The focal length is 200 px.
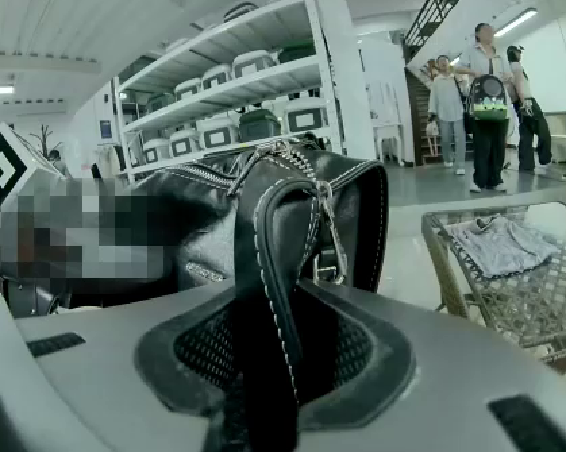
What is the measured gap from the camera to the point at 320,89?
58.06 inches

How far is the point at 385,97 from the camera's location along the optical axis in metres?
2.999

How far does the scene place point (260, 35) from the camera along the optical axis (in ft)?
3.653

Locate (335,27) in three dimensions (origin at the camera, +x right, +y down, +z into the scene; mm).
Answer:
(428, -1478, 1069)

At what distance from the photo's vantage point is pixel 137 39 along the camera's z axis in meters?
1.545

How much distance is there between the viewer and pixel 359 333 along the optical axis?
73 millimetres

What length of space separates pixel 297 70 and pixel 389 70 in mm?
3093

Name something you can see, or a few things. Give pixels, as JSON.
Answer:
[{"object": "cloth", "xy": [496, 240]}, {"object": "wicker table", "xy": [559, 288]}]

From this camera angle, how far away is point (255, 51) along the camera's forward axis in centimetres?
107.5

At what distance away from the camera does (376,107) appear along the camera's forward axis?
315.0 cm

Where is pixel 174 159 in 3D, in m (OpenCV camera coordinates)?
(-0.883, -0.509, 1.469)

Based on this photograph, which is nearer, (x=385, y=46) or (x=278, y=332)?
(x=278, y=332)

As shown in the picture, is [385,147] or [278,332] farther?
[385,147]

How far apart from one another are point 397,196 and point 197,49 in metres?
2.333

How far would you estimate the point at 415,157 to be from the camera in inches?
122.76

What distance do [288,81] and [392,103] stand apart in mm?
2834

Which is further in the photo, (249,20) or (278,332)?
(249,20)

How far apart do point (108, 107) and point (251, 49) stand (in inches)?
187.54
